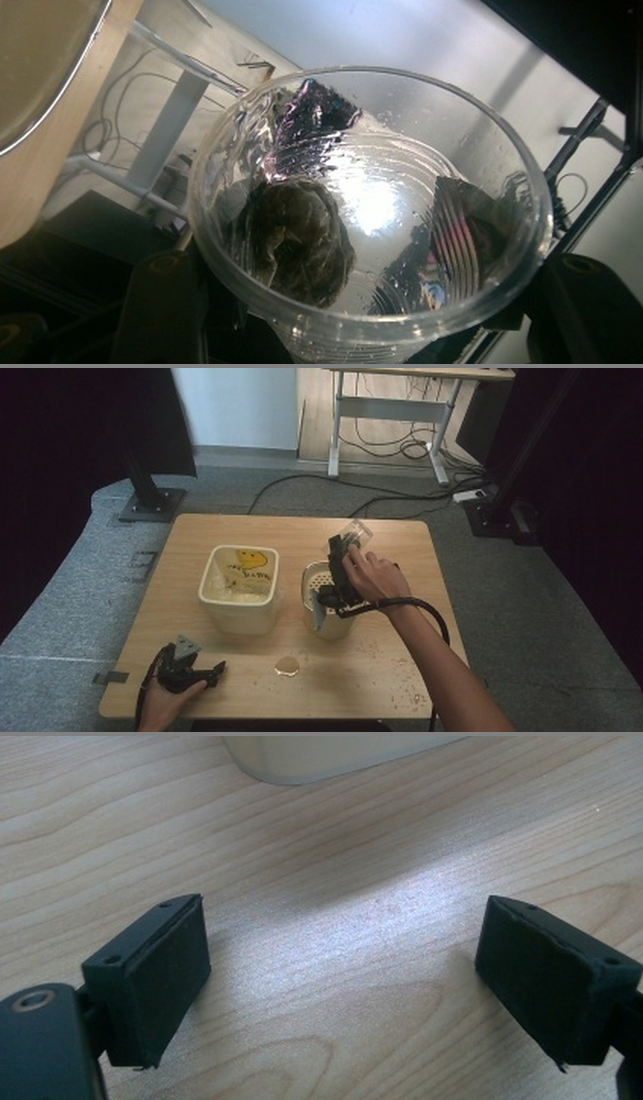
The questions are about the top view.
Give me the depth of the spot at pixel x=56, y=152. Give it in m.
0.380 m.
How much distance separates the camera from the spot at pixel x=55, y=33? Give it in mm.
122 mm.
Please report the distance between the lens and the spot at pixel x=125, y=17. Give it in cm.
35.7 cm.
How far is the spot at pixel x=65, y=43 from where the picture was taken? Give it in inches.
4.9 in.
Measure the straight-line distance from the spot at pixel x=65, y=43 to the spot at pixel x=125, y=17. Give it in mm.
290 mm.
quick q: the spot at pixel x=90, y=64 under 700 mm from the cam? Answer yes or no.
Yes.
